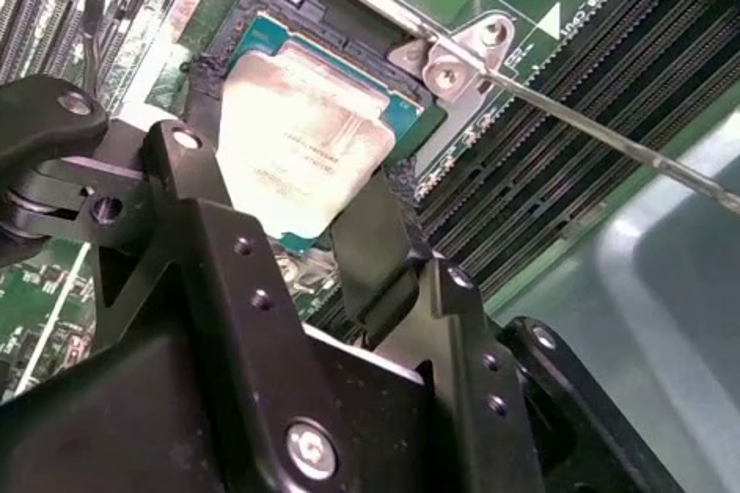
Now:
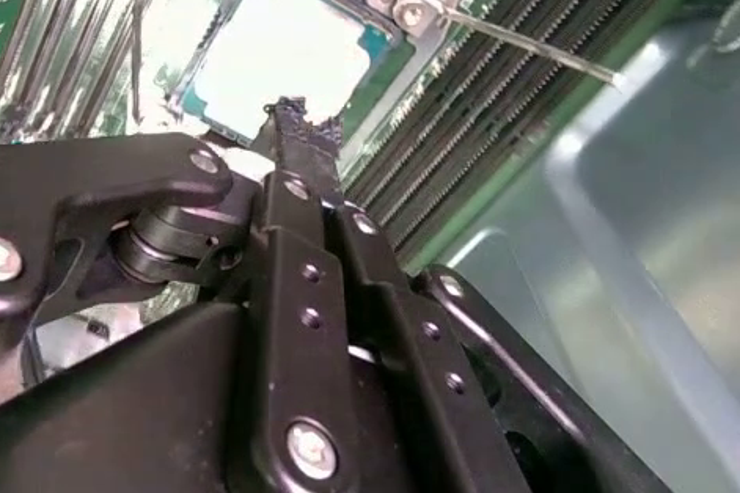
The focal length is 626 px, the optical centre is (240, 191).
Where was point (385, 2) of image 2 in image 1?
[413, 59]
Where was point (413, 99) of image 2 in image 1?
[441, 172]
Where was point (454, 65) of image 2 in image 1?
[493, 135]
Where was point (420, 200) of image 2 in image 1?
hidden
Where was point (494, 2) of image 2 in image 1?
[547, 61]
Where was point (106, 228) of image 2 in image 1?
on the gripper
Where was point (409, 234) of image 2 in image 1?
hidden
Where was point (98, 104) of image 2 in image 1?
hidden
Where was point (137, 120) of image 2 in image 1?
hidden
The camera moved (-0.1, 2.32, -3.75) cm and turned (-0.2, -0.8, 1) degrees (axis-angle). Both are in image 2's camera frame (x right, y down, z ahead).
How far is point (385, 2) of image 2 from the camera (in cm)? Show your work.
Match in image 1: (413, 59)
Lens distortion: small
Corrected for the turn = (413, 59) rotated by (0.2, 0.8, -1) degrees = (420, 53)
Disparity in y = 53 - 2 = 51 px
Pixels from centre = 53 - 191 = -138 px
Depth = (focal length · move down - pixels from centre · move ahead) / disparity = (626 · 2.32 - (-138) · (-3.75)) / 51 = (1452.32 - 517.5) / 51 = 934.82 / 51 = 18.3 cm
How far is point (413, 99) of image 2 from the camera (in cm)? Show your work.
Match in image 1: (441, 172)
Lens distortion: small
Corrected for the turn = (441, 172) rotated by (0.2, 0.8, -1) degrees = (450, 166)
Disparity in y = 166 - 99 = 67 px
Pixels from centre = 166 - 191 = -25 px
Depth = (focal length · move down - pixels from centre · move ahead) / disparity = (626 · 2.32 - (-25) · (-3.75)) / 67 = (1452.32 - 93.75) / 67 = 1358.57 / 67 = 20.3 cm
